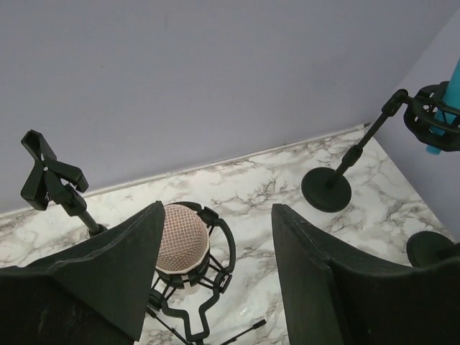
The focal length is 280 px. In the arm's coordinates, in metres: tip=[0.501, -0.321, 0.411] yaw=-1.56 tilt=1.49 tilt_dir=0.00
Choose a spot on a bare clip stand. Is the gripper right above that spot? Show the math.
Bare clip stand: at (53, 180)
Spot straight below the gripper: (201, 321)
Offset right in the image ≈ -0.145 m
Offset up in the image ≈ 0.073 m
Image right, in the arm's axes = (cos(yaw), sin(yaw)) = (cos(-1.56), sin(-1.56)) = (0.011, -1.000)
Image up, in the arm's axes = (-sin(yaw), cos(yaw)) = (1.000, 0.011)
Move = offset right * image right + offset up * image up = -0.145 * (0.011, -1.000) + 0.073 * (1.000, 0.011) = (0.071, 0.146) m
Goal = tip + move = (0.501, -0.321) + (0.071, 0.146) = (0.572, -0.175) m
Distance to move = sqrt(0.071^2 + 0.146^2) = 0.162 m
Lined up (within 0.02 m)? 0.162 >= 0.02, so no
